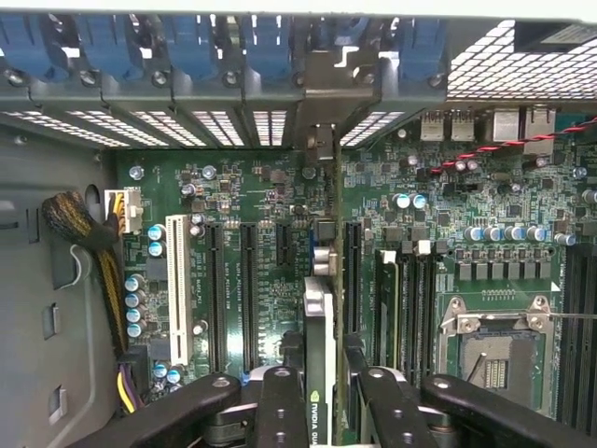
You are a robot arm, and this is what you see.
1. I want to know how far the CPU socket at (x=494, y=349) is from the camera.
23.3 cm.
2. I want to know how far the gpu at (x=319, y=365) is from the camera.
13.8 cm.
3. Need depth of the blue clips at (x=261, y=37) from the camera.
9.4 cm.
4. The surface at (x=18, y=175) nearer to the lens than the surface at (x=518, y=212)?
Yes.
5. Give an estimate of the distance between the blue clips at (x=261, y=37) and the surface at (x=518, y=212).
20.4 cm.
6. Would you say the surface at (x=532, y=332) lies more than 50 cm from where the camera is?
No.
7. Estimate how far from the lens the surface at (x=390, y=41) is.
10.5 cm.
8. hey which is further back, the surface at (x=590, y=361) or the surface at (x=166, y=105)
The surface at (x=590, y=361).
